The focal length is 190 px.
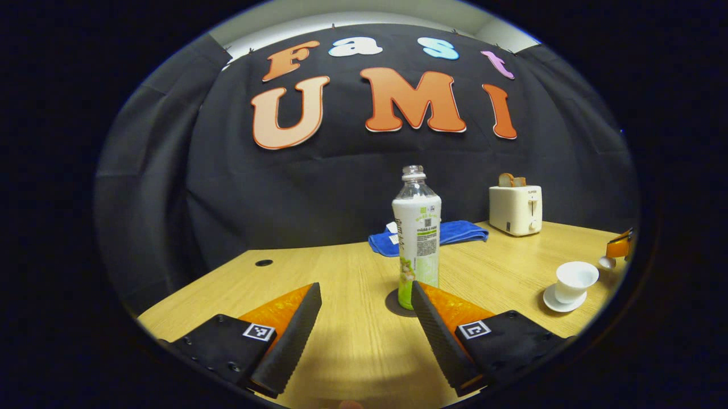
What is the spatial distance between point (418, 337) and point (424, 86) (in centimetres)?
83.3

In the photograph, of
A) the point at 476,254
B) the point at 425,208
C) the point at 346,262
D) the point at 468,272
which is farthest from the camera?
the point at 346,262

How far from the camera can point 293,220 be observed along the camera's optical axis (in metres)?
0.602

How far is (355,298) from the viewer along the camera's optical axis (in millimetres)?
279

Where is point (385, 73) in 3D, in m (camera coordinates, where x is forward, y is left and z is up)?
(0.543, -0.090, 0.619)

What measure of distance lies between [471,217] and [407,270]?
55.6 cm

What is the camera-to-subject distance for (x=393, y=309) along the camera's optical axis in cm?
23.3

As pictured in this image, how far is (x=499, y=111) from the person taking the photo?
1.682ft

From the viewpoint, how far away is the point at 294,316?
3.58 inches

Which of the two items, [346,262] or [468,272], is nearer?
[468,272]

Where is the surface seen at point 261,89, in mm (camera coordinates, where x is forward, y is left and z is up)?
(526, 439, 577)

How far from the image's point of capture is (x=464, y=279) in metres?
0.277

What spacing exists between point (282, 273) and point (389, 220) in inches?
16.16

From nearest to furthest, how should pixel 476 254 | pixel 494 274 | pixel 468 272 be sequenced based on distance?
1. pixel 494 274
2. pixel 468 272
3. pixel 476 254

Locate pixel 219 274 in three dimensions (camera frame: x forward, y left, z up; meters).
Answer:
(0.346, 0.390, -0.206)

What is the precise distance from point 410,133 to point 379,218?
0.366 metres

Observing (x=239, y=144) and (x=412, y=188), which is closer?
(x=412, y=188)

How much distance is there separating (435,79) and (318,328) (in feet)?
3.014

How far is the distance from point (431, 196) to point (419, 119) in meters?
0.519

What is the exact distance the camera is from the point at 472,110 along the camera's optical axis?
21.00 inches

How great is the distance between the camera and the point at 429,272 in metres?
0.212

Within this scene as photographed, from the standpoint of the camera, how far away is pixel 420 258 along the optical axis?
20.9cm

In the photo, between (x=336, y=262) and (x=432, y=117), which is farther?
(x=432, y=117)
